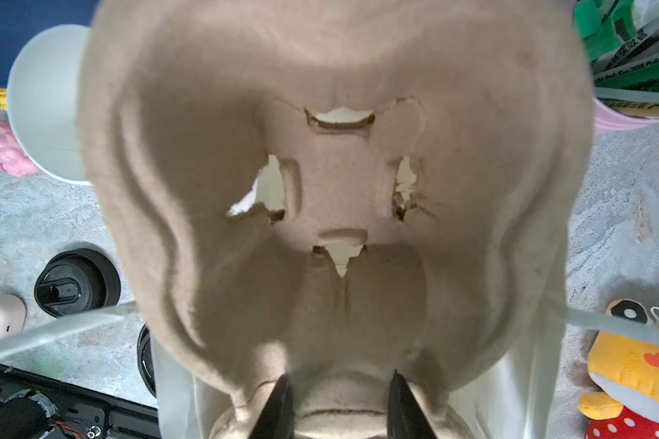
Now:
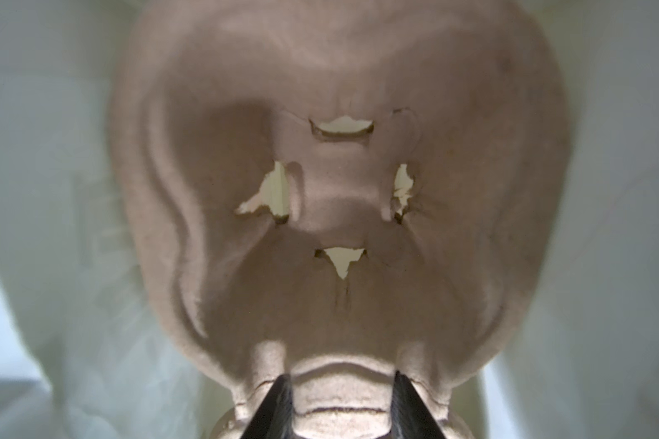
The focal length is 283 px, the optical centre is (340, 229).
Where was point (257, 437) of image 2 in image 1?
on the gripper
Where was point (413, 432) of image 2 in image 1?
on the gripper
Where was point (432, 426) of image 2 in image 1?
on the gripper
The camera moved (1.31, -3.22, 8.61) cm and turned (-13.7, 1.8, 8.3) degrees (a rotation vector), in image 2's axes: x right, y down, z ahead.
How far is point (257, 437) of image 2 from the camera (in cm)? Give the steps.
Match in image 1: it moves with the camera, so can't triangulate
Depth by eye ≈ 7.0 cm
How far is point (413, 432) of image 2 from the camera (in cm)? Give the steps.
Match in image 1: it moves with the camera, so can't triangulate
Depth by eye ≈ 7.1 cm
